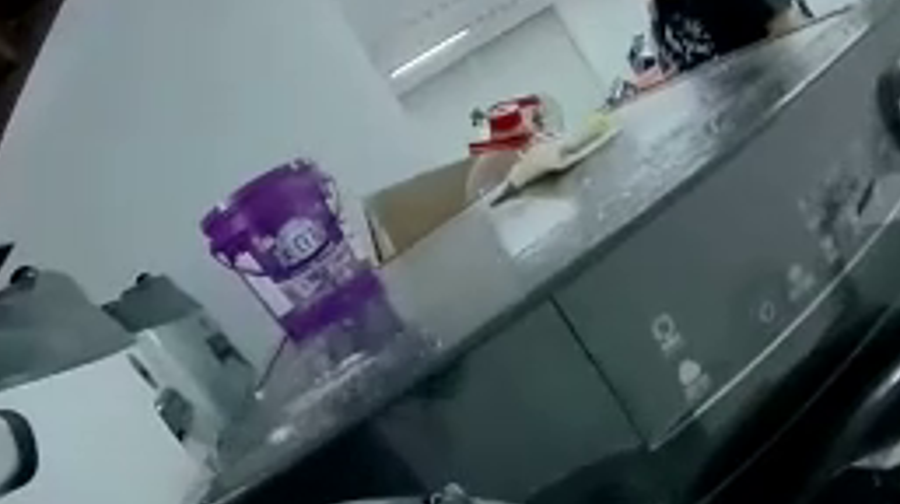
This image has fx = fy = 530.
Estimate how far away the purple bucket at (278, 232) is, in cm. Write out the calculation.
Physical size ~ 12.9 cm
Opposite edges: (241, 278), (342, 228)
Size in pixels = sqrt((342 - 241)**2 + (278 - 228)**2) = 113 px
Distance from the camera = focal length * physical size / size in pixels = 530 * 12.9 / 113 = 60.5 cm
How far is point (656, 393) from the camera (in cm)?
22.6
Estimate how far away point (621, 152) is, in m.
0.405
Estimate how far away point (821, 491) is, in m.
0.192
